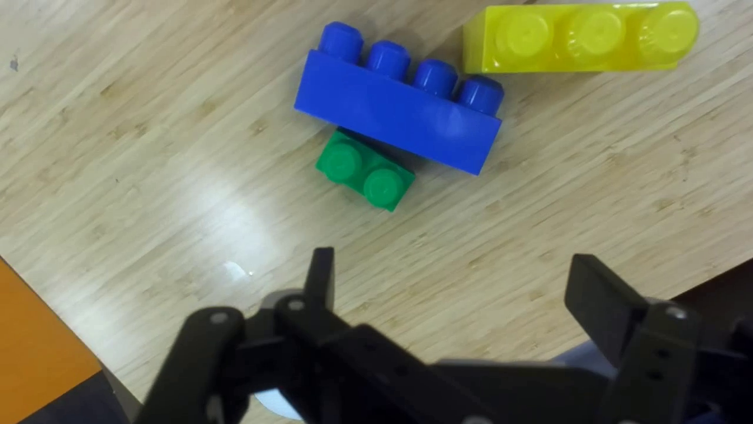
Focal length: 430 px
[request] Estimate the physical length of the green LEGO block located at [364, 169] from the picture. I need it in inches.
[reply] Around 2.3 inches long.
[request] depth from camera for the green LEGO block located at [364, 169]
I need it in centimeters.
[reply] 28.4 centimeters or so.
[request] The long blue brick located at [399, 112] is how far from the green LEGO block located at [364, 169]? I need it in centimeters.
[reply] roughly 4.4 centimeters
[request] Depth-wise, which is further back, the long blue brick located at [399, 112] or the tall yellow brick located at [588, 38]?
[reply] It's the long blue brick.
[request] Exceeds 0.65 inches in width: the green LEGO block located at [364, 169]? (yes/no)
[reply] Yes.
